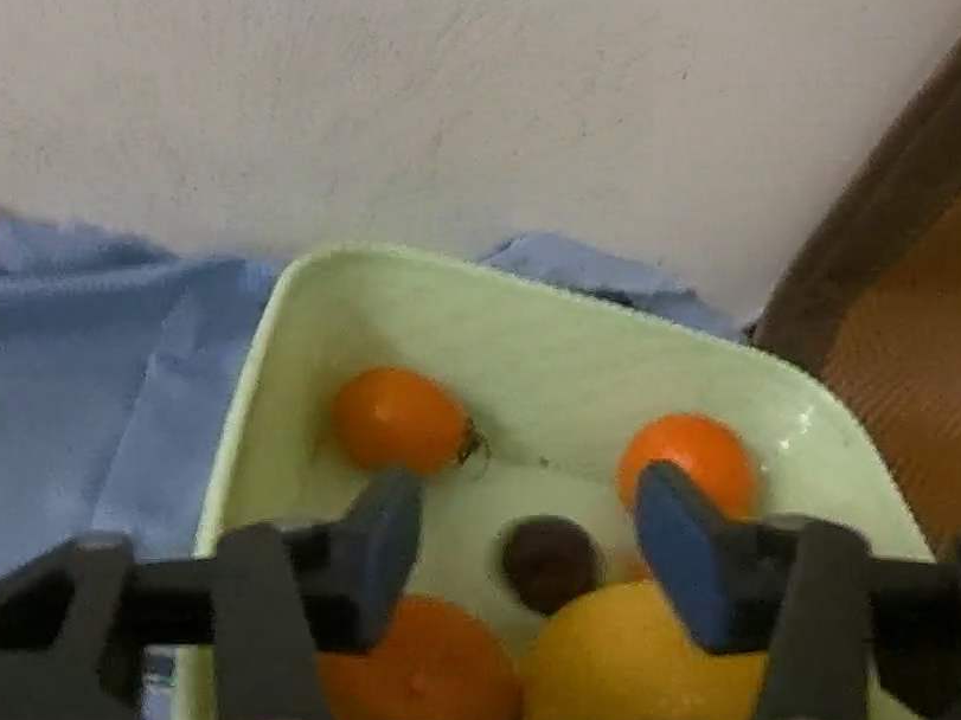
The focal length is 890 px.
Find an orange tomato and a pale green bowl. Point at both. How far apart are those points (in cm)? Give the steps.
Orange tomato: pixel (708, 449), depth: about 23.5 cm
Pale green bowl: pixel (556, 374), depth: about 25.2 cm
Gap across the image: about 4.5 cm
Depth gap = 25.2 - 23.5 = 1.7 cm
Total distance = sqrt(gap across the image^2 + depth gap^2) = sqrt(4.5^2 + 1.7^2) = 4.8 cm
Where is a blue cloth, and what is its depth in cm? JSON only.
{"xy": [23, 402], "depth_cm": 19.3}
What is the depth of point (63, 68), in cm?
20.1
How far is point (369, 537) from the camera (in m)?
0.11
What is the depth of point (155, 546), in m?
0.18
